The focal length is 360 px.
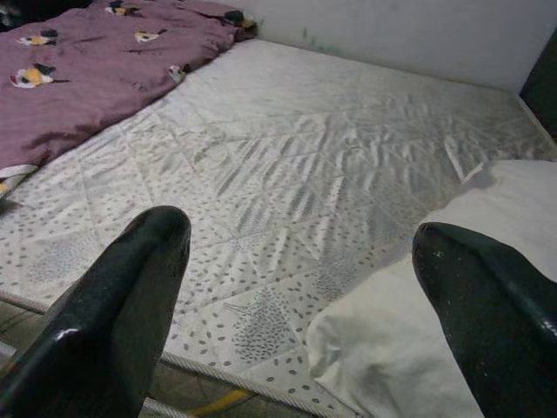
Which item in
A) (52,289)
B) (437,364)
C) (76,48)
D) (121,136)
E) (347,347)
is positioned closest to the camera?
(437,364)

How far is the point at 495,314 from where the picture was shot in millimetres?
68

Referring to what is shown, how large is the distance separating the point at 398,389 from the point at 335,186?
1.403ft

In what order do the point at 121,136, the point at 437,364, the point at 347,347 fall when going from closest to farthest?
the point at 437,364, the point at 347,347, the point at 121,136

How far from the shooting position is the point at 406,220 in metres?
0.660

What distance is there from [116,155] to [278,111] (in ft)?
1.402

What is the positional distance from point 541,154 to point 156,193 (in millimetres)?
974

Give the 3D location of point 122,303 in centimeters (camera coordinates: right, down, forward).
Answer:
(-2.7, 1.6, 6.1)

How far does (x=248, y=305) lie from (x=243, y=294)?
0.019 metres

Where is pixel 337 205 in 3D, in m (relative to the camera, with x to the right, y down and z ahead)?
(0.107, -0.006, 0.668)

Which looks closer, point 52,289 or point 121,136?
point 52,289

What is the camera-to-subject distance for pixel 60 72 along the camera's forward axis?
3.010 ft

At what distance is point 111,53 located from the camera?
3.449ft

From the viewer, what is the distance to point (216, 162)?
72.4 cm

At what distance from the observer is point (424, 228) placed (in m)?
0.099

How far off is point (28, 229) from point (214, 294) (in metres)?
0.305

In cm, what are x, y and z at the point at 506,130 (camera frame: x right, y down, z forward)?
(66.1, -22.9, 103.6)

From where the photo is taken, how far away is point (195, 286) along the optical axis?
48.9 cm

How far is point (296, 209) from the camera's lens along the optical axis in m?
0.643

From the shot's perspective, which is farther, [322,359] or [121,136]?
[121,136]

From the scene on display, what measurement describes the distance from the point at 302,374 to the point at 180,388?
0.141 metres

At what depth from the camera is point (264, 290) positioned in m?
0.498
